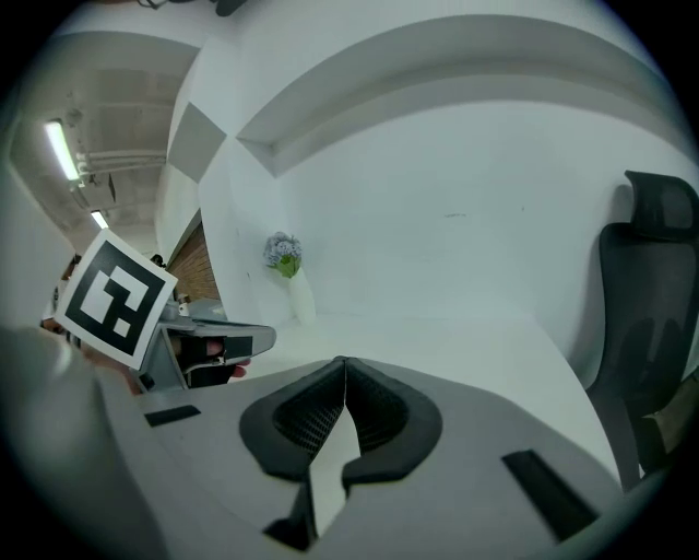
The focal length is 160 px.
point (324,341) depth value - 460mm
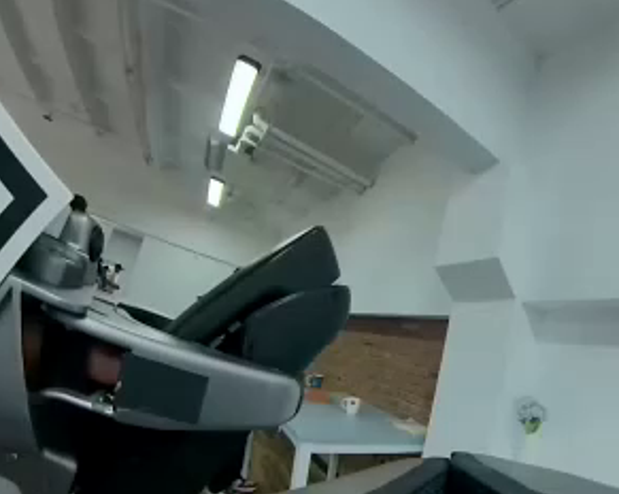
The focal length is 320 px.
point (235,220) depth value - 5975mm
